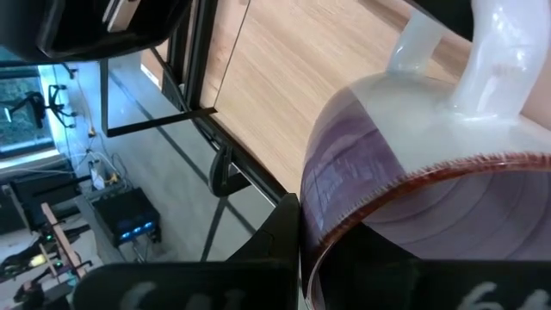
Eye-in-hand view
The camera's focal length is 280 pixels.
Prompt: what's the real distance point (x=65, y=208) to point (x=134, y=114)
[m] Reply in plain English.
Response: It's about 1.30 metres.

Prompt: How far back from the lens is point (x=40, y=238)? [m] Reply in plain English.
Response: Point (x=40, y=238) sits about 2.74 metres away.

Prompt: How far does the camera sit from point (x=75, y=198)? [m] Reply in plain English.
Response: It's roughly 2.91 metres from the lens.

Prompt: Give the depth of point (x=65, y=208) relative to the camera. [m] Reply in plain English.
Response: Around 2.85 metres.

Prompt: Okay, how far behind point (x=201, y=150) does point (x=134, y=114) sit? [m] Reply in plain English.
Response: Something like 0.53 metres.

